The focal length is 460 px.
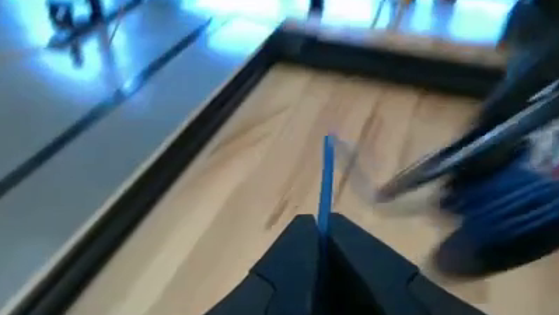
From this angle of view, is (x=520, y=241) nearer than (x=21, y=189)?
Yes

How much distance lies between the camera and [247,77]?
54.0 centimetres

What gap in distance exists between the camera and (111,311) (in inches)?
12.20

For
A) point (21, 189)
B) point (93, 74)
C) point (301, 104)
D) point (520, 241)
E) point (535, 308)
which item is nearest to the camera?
point (520, 241)

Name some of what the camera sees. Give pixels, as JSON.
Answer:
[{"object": "blue cord", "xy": [328, 181]}]

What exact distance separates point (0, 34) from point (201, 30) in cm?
118.0

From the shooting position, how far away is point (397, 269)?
7.3 centimetres

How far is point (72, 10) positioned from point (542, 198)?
9.786 ft

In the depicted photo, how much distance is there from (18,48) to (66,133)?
38.48 inches

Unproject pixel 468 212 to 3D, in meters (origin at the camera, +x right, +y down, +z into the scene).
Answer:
(0.059, 0.017, 0.143)

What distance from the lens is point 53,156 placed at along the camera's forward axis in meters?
1.73

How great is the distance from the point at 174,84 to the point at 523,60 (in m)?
2.12

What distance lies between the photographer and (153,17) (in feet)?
9.10

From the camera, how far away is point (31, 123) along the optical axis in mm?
1890

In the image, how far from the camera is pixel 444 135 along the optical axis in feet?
1.54

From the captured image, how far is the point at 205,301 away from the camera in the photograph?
31.7cm

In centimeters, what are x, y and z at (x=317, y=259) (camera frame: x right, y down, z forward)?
(0.7, 1.8, 8.1)

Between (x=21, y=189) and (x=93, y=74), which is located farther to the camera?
(x=93, y=74)
